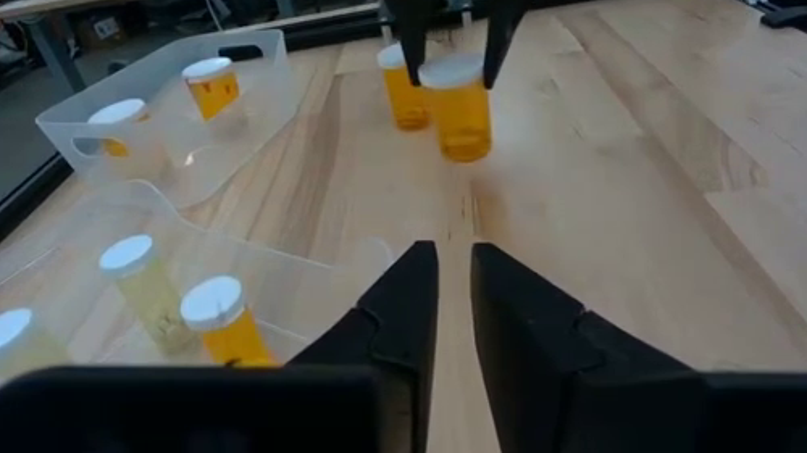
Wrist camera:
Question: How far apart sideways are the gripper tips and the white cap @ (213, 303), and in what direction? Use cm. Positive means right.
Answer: -9.5

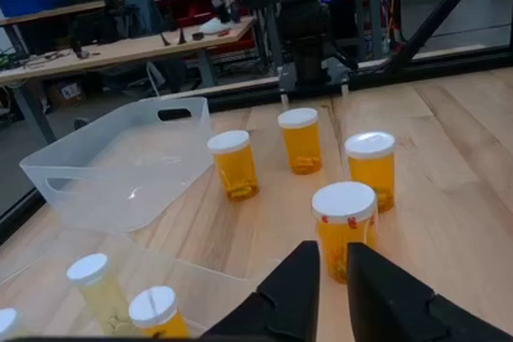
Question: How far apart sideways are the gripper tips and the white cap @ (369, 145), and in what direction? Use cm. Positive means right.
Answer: 4.9

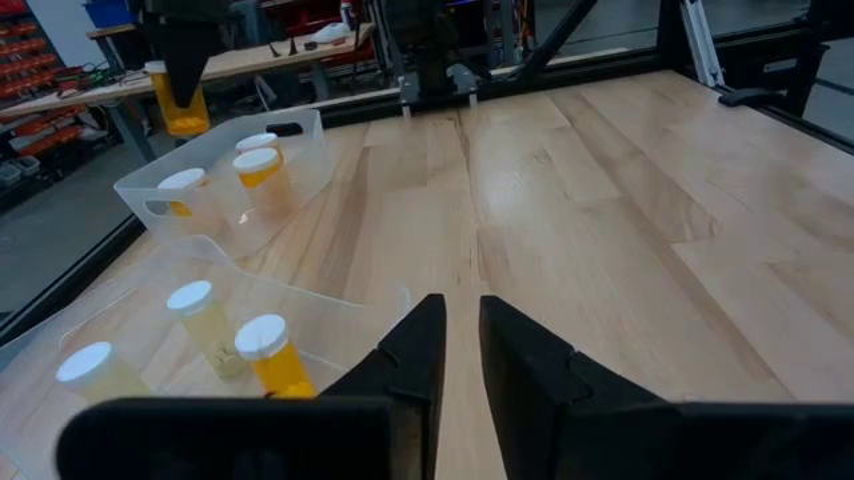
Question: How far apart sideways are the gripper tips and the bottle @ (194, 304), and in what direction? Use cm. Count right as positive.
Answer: -15.2

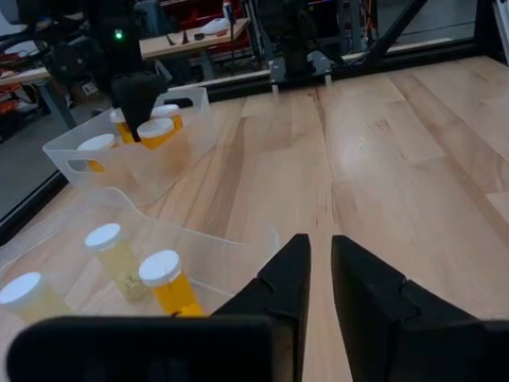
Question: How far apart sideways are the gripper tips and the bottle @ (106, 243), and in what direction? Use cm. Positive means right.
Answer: -15.2

